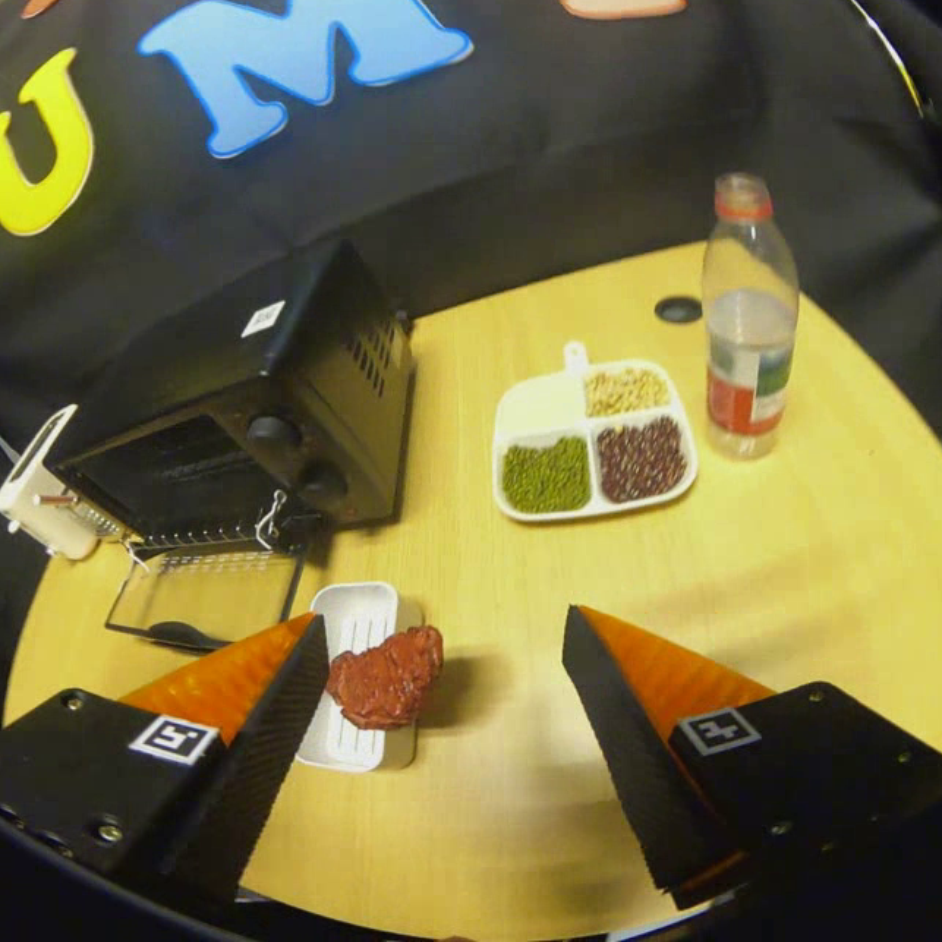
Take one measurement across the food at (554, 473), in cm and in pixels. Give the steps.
True size ≈ 6.7 cm
Edges: (501, 478), (587, 471)
Apparent size = √((587 - 501)² + (478 - 471)²) = 86 px
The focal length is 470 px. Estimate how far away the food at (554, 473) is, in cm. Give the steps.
Depth = focal length · true size / apparent size = 470 · 6.7 / 86 = 36.6 cm
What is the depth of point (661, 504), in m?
0.30
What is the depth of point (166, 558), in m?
0.47
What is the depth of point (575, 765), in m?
0.19
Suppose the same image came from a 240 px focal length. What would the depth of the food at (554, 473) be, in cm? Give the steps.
Depth = focal length · true size / apparent size = 240 · 6.7 / 86 = 18.7 cm
